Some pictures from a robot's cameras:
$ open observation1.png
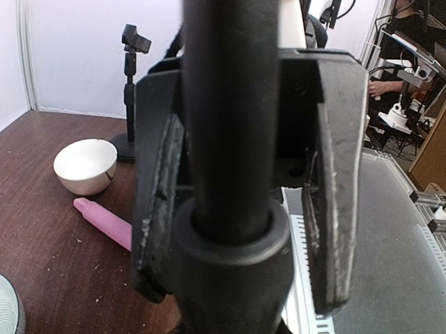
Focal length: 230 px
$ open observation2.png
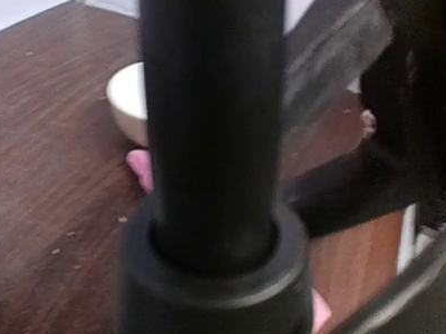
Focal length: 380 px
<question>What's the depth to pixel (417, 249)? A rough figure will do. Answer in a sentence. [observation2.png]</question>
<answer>I'd estimate 35 cm.</answer>
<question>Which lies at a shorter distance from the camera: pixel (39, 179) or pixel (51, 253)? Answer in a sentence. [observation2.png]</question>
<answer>The nearer one is pixel (51, 253).</answer>
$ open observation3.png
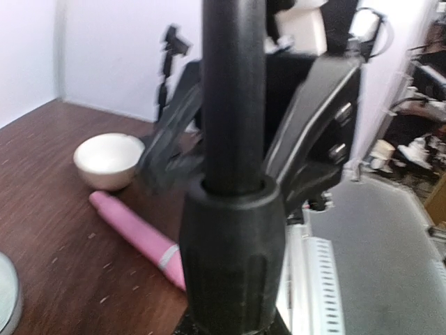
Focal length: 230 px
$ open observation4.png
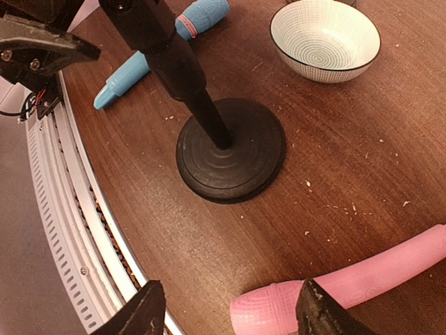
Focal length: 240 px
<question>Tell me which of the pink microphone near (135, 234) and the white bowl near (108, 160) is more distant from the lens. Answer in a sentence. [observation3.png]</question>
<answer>The white bowl, it's more distant.</answer>
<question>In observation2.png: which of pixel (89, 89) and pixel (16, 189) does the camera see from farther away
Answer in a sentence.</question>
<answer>The farther one is pixel (89, 89).</answer>
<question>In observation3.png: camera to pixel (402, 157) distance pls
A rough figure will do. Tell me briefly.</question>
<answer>Close to 95 cm.</answer>
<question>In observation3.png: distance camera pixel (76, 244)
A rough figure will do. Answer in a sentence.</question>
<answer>The depth is 27 cm.</answer>
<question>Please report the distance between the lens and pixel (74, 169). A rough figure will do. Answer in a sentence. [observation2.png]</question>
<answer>I'd estimate 36 cm.</answer>
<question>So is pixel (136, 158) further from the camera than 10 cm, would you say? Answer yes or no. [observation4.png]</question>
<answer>Yes.</answer>
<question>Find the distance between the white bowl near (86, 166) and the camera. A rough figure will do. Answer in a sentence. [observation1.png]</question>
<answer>It's about 38 cm away.</answer>
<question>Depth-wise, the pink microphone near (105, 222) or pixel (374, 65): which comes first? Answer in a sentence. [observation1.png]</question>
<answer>The pink microphone near (105, 222) is closest.</answer>
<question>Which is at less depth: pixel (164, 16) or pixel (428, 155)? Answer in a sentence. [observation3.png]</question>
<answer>The closer one is pixel (164, 16).</answer>
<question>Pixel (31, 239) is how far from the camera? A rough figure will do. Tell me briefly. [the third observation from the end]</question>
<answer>29 cm or so.</answer>
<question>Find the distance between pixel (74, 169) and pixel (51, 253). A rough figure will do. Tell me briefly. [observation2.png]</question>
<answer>Estimated: 10 cm.</answer>
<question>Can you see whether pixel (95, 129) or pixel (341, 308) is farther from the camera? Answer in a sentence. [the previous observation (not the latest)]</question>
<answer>Pixel (95, 129) is the farther one.</answer>
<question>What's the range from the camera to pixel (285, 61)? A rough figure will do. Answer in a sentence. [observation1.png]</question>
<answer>Pixel (285, 61) sits about 8 cm away.</answer>
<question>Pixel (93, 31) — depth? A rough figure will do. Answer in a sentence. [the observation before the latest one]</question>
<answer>Its depth is about 54 cm.</answer>
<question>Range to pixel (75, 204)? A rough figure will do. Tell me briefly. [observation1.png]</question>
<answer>Depth: 32 cm.</answer>
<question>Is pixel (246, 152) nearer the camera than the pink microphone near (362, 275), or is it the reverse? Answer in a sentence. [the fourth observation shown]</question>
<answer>The pink microphone near (362, 275) is nearer.</answer>
